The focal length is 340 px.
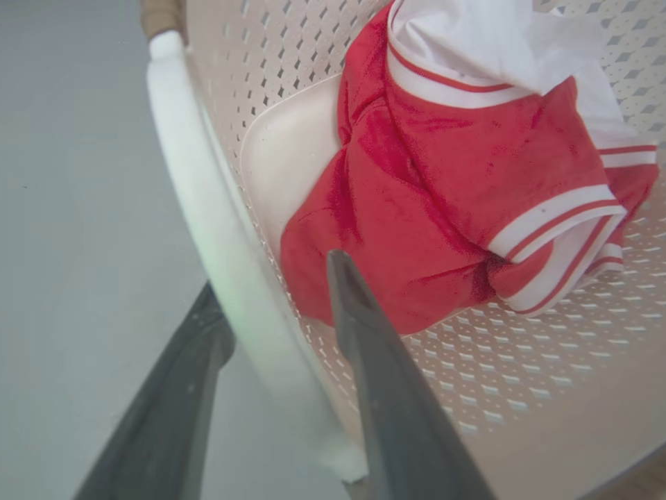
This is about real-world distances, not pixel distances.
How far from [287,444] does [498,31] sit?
10.92 inches

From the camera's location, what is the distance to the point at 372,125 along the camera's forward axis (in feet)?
0.674

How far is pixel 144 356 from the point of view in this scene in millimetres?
214

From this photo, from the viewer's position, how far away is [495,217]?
0.637 ft

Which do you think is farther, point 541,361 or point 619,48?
point 619,48

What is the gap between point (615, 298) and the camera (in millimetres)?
202

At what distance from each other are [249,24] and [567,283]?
21.9cm

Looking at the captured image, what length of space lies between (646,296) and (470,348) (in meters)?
0.097

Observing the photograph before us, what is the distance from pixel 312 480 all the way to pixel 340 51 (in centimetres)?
29.1

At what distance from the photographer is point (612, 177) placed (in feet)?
0.722

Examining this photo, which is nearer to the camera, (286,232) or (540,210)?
(540,210)

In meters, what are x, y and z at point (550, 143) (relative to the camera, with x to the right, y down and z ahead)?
(0.120, -0.059, 0.196)

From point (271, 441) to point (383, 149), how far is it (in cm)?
20.6

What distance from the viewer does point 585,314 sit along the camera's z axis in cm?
20.0

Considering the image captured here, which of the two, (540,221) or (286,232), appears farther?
(286,232)

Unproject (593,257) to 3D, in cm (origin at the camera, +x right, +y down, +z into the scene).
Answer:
(14.4, 0.4, 20.0)

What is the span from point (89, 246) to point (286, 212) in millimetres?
134

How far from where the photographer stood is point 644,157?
215 millimetres

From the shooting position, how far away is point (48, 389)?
19.9cm

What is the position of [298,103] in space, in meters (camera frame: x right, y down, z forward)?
(-0.024, -0.105, 0.238)

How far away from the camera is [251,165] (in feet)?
0.761
